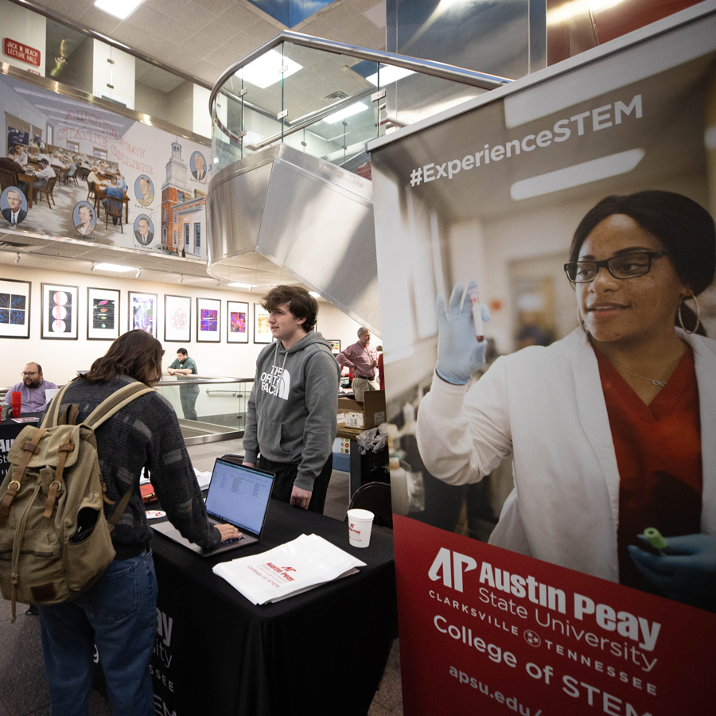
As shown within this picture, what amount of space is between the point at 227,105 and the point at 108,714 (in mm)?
4596

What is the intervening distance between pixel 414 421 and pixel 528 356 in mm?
384

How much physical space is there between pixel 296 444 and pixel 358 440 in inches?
71.7

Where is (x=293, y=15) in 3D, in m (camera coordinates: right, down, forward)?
(-0.61, -3.22, 4.23)

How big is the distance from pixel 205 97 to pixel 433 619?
1078 centimetres

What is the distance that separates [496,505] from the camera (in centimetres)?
113

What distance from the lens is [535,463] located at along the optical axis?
1.05 metres

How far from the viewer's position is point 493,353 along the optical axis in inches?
43.5

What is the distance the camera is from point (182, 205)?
323 inches

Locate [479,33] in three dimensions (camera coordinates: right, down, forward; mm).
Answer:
(763, -2040, 2830)

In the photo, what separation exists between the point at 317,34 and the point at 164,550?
8176 millimetres

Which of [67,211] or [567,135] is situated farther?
[67,211]

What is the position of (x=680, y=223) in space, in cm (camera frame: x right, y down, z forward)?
(59, -25, 82)

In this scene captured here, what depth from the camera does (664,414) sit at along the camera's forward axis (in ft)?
2.85

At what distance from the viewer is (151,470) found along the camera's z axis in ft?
4.12

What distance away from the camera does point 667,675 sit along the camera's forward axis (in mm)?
892

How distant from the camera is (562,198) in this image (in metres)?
0.98

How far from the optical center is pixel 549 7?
2.59 metres

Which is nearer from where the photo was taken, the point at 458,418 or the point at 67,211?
the point at 458,418

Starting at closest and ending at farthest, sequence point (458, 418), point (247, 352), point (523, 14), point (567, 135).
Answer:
1. point (567, 135)
2. point (458, 418)
3. point (523, 14)
4. point (247, 352)

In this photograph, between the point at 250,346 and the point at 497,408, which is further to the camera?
the point at 250,346

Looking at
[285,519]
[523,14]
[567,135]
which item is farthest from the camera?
[523,14]

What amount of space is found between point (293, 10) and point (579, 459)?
4.90 m
